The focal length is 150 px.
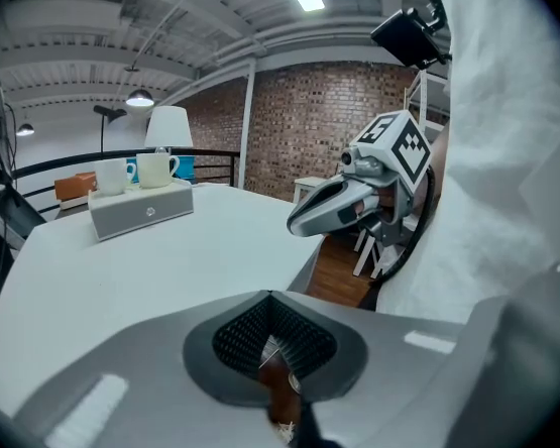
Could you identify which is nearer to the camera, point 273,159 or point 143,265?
point 143,265

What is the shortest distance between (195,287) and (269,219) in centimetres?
27.2

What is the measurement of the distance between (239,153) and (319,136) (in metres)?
1.280

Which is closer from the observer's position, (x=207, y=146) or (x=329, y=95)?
(x=329, y=95)

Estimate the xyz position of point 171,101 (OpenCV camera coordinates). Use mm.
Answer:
(-2965, -3392, 2886)

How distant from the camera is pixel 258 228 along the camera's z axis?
352 millimetres

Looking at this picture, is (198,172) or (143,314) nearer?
(143,314)

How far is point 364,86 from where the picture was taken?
1304mm

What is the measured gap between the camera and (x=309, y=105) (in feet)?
5.502

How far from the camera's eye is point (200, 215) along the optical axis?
37.1 centimetres

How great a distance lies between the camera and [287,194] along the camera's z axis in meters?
2.242

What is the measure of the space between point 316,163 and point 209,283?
201.5 cm

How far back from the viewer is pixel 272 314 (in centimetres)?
10.2

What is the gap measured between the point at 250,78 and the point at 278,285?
108.35 inches

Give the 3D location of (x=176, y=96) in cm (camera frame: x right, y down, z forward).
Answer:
(-265.7, -332.7, 270.9)

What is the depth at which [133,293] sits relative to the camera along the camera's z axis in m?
0.131

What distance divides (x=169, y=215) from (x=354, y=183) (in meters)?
0.379

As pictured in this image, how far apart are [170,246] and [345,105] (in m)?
2.179

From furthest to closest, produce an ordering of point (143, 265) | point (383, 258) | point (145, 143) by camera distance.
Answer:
1. point (383, 258)
2. point (145, 143)
3. point (143, 265)

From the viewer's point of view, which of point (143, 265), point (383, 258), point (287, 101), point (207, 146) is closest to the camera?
point (143, 265)

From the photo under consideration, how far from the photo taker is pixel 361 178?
0.507ft

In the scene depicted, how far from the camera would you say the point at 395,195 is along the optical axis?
136mm

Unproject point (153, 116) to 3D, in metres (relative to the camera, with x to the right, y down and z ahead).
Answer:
(-0.491, -0.422, 0.406)
